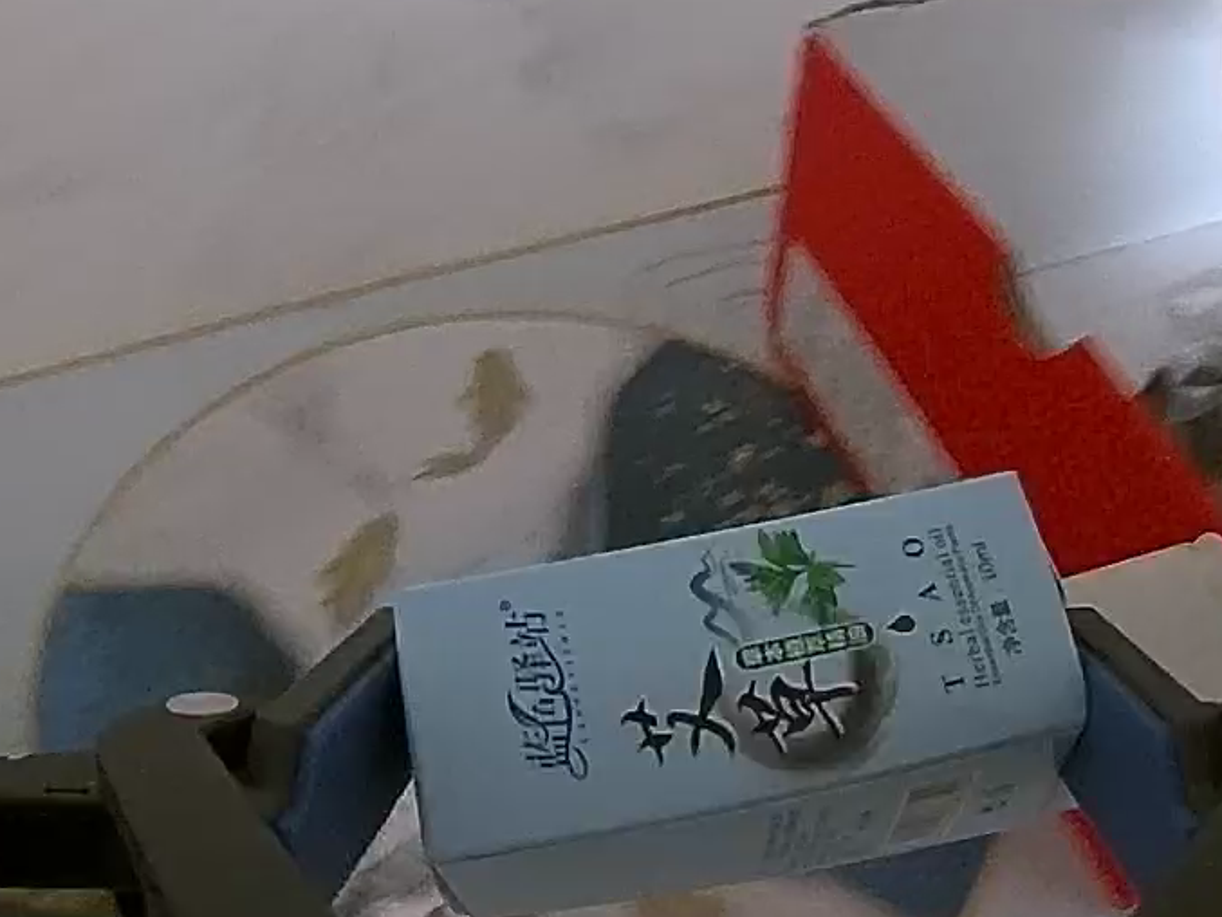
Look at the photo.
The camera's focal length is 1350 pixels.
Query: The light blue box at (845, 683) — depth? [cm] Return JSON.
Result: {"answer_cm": 12.0}
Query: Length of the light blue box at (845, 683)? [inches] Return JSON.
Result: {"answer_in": 2.4}
